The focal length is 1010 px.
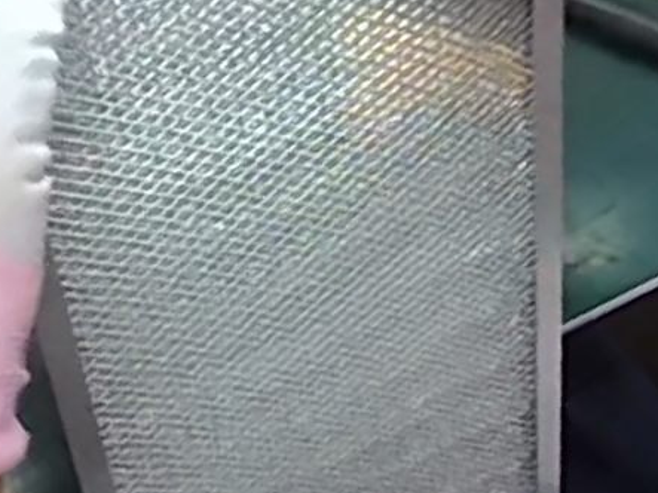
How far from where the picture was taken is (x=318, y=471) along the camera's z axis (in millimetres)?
432

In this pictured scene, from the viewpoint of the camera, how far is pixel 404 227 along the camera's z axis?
0.394 m

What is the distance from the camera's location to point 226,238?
358mm

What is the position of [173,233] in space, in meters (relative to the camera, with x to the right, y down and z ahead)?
(-0.055, -0.005, 0.347)

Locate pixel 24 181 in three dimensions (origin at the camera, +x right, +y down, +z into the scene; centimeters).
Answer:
(-7.9, -1.7, 25.6)

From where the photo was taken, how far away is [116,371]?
0.361 m

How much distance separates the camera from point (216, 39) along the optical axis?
1.061 feet

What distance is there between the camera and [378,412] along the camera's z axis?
0.432 metres

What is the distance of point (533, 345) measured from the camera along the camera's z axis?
44.3 cm

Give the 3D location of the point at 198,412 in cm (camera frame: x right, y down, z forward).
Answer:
(-5.1, 6.3, 38.9)

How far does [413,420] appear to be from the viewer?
442 mm

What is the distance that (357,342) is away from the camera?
410 millimetres
